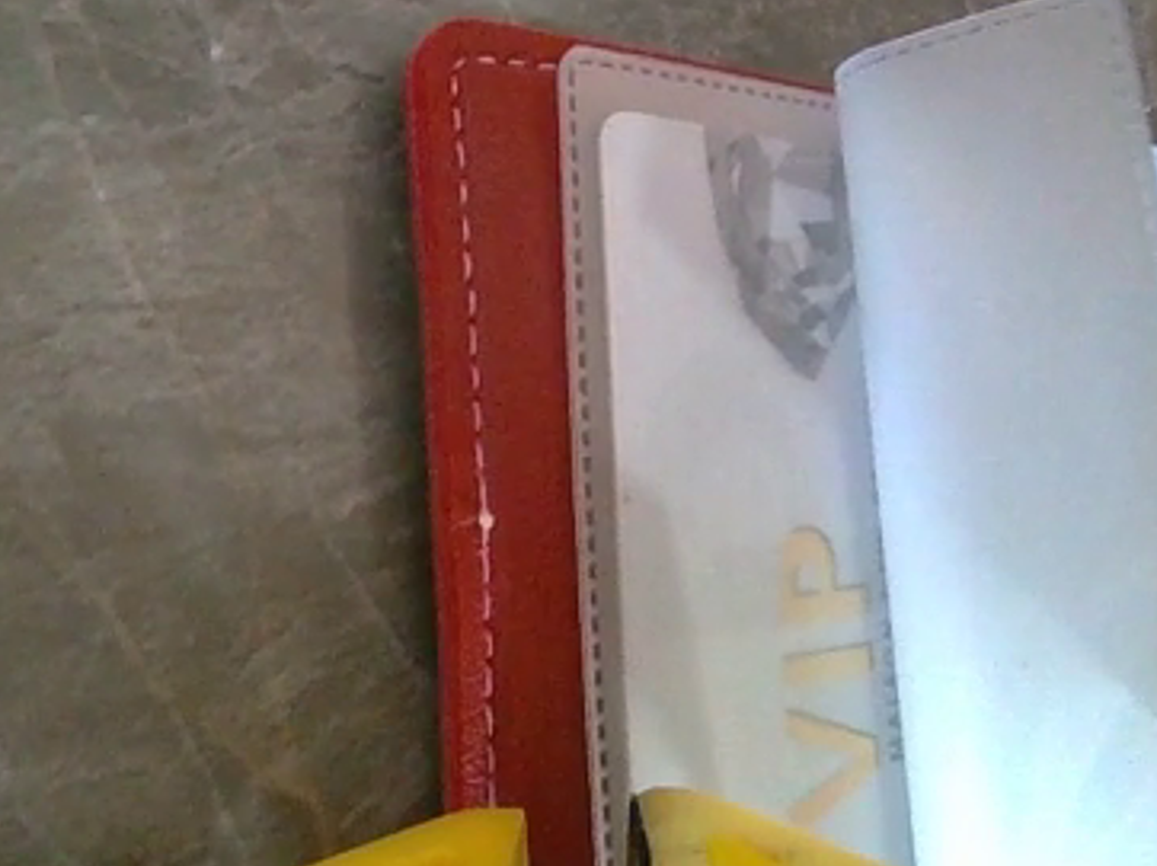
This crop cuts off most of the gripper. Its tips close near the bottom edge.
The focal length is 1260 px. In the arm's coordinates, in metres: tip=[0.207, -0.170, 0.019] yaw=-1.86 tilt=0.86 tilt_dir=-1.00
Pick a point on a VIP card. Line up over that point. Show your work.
VIP card: pixel (755, 554)
Spot straight below the gripper: (563, 857)
Error right in the picture: about 0.019 m
Error up in the picture: about 0.022 m
Picture right, in the arm's axes = (cos(yaw), sin(yaw)) = (cos(-1.86), sin(-1.86)) = (-0.285, -0.958)
Picture up, in the arm's axes = (-sin(yaw), cos(yaw)) = (0.958, -0.285)
Move = error right * picture right + error up * picture up = 0.019 * (-0.285, -0.958) + 0.022 * (0.958, -0.285) = (0.016, -0.024) m
New position = tip + move = (0.207, -0.170) + (0.016, -0.024) = (0.223, -0.194) m
Length of the move = sqrt(0.016^2 + (-0.024)^2) = 0.029 m
Lined up before moving (within 0.02 m)? 0.029 >= 0.02, so no
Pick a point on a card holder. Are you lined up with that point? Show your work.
Card holder: pixel (461, 426)
Spot straight below the gripper: (563, 857)
Error right in the picture: about -0.008 m
Error up in the picture: about 0.033 m
Picture right, in the arm's axes = (cos(yaw), sin(yaw)) = (cos(-1.86), sin(-1.86)) = (-0.285, -0.958)
Picture up, in the arm's axes = (-sin(yaw), cos(yaw)) = (0.958, -0.285)
Move = error right * picture right + error up * picture up = -0.008 * (-0.285, -0.958) + 0.033 * (0.958, -0.285) = (0.034, -0.002) m
New position = tip + move = (0.207, -0.170) + (0.034, -0.002) = (0.241, -0.172) m
Length of the move = sqrt(0.034^2 + (-0.002)^2) = 0.034 m
Lined up (within 0.02 m)? 0.034 >= 0.02, so no
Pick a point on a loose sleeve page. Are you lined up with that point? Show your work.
Loose sleeve page: pixel (1043, 522)
Spot straight below the gripper: (563, 857)
Error right in the picture: about 0.041 m
Error up in the picture: about 0.026 m
Picture right, in the arm's axes = (cos(yaw), sin(yaw)) = (cos(-1.86), sin(-1.86)) = (-0.285, -0.958)
Picture up, in the arm's axes = (-sin(yaw), cos(yaw)) = (0.958, -0.285)
Move = error right * picture right + error up * picture up = 0.041 * (-0.285, -0.958) + 0.026 * (0.958, -0.285) = (0.013, -0.047) m
New position = tip + move = (0.207, -0.170) + (0.013, -0.047) = (0.220, -0.217) m
Length of the move = sqrt(0.013^2 + (-0.047)^2) = 0.049 m
Lined up (within 0.02 m)? 0.049 >= 0.02, so no
